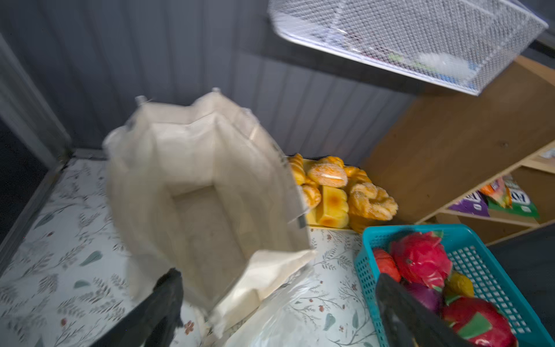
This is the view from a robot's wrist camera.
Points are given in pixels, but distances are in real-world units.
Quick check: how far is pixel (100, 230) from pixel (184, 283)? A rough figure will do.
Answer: about 11 inches
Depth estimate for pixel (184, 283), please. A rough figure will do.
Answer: about 9 inches
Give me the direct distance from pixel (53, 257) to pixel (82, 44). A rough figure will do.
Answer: about 14 inches
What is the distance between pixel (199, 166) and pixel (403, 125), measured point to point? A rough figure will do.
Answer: about 21 inches
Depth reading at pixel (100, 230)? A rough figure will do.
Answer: about 15 inches
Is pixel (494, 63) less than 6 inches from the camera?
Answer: nope
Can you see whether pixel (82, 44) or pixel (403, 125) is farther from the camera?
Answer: pixel (403, 125)
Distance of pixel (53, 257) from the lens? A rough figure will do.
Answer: about 13 inches
